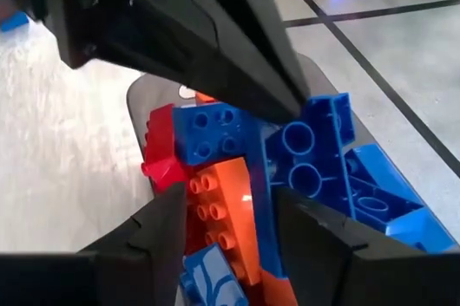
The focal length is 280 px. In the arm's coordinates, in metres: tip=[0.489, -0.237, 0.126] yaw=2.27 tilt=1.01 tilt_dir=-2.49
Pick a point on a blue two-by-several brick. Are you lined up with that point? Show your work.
Blue two-by-several brick: pixel (295, 159)
Where the gripper would land if lowered vertically: (211, 240)
Gap right in the picture ≈ 0.027 m
Gap up in the picture ≈ 0.013 m
Picture right, in the arm's axes = (cos(yaw), sin(yaw)) = (cos(2.27), sin(2.27)) = (-0.644, 0.765)
Picture up, in the arm's axes = (-sin(yaw), cos(yaw)) = (-0.765, -0.644)
Move = gap right × picture right + gap up × picture up = 0.027 × (-0.644, 0.765) + 0.013 × (-0.765, -0.644) = (-0.027, 0.012) m
Goal = tip + move = (0.489, -0.237) + (-0.027, 0.012) = (0.462, -0.225) m
Distance to move = √((-0.027)² + 0.012²) = 0.030 m
Lined up (within 0.02 m)? 0.030 ≥ 0.02, so no
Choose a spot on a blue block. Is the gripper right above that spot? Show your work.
Blue block: pixel (208, 123)
Where the gripper would land if lowered vertically: (211, 240)
Gap right in the picture ≈ -0.005 m
Gap up in the picture ≈ 0.052 m
Picture right, in the arm's axes = (cos(yaw), sin(yaw)) = (cos(2.27), sin(2.27)) = (-0.644, 0.765)
Picture up, in the arm's axes = (-sin(yaw), cos(yaw)) = (-0.765, -0.644)
Move = gap right × picture right + gap up × picture up = -0.005 × (-0.644, 0.765) + 0.052 × (-0.765, -0.644) = (-0.037, -0.037) m
Goal = tip + move = (0.489, -0.237) + (-0.037, -0.037) = (0.452, -0.274) m
Distance to move = √((-0.037)² + (-0.037)²) = 0.052 m
Lined up (within 0.02 m)? 0.052 ≥ 0.02, so no
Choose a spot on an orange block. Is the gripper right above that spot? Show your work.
Orange block: pixel (220, 184)
Where the gripper would land if lowered vertically: (211, 240)
Gap right in the picture ≈ 0.003 m
Gap up in the picture ≈ 0.024 m
Picture right, in the arm's axes = (cos(yaw), sin(yaw)) = (cos(2.27), sin(2.27)) = (-0.644, 0.765)
Picture up, in the arm's axes = (-sin(yaw), cos(yaw)) = (-0.765, -0.644)
Move = gap right × picture right + gap up × picture up = 0.003 × (-0.644, 0.765) + 0.024 × (-0.765, -0.644) = (-0.020, -0.013) m
Goal = tip + move = (0.489, -0.237) + (-0.020, -0.013) = (0.469, -0.250) m
Distance to move = √((-0.020)² + (-0.013)²) = 0.024 m
Lined up (within 0.02 m)? 0.024 ≥ 0.02, so no
